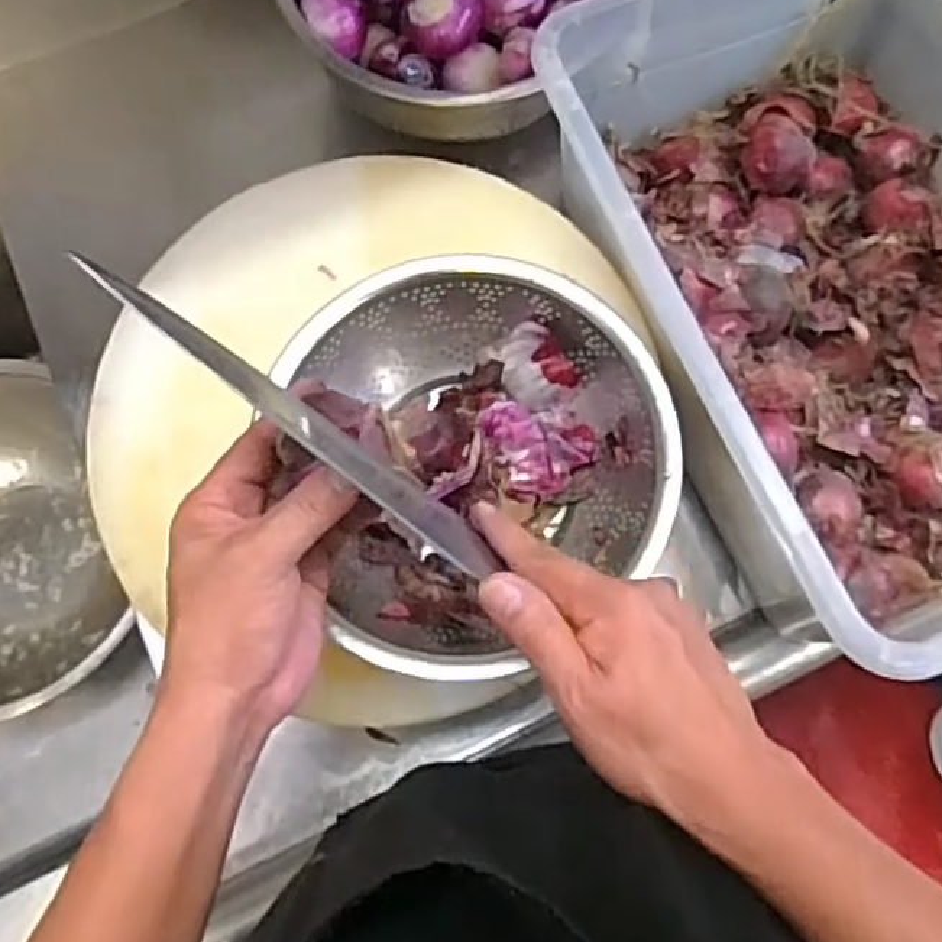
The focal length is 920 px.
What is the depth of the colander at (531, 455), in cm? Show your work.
Edge pixels: (475, 255), (475, 680)
True span ≈ 24.8 cm
Apparent span = 680 - 255 = 425 px
Depth = focal length * true span / apparent span = 920 * 24.8 / 425 = 53.7 cm
